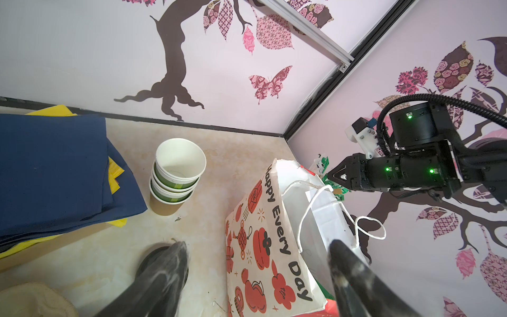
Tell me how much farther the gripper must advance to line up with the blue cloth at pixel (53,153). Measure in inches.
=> 9.0 in
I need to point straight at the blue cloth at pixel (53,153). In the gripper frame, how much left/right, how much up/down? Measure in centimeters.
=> Left by 36.4 cm / down by 6.1 cm
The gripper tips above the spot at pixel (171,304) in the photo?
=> Yes
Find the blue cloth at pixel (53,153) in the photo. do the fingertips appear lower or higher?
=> Lower
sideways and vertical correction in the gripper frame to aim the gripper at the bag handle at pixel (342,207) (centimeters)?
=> Right by 16.6 cm / down by 15.3 cm
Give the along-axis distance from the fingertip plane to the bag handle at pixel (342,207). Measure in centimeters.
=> 19.2 cm
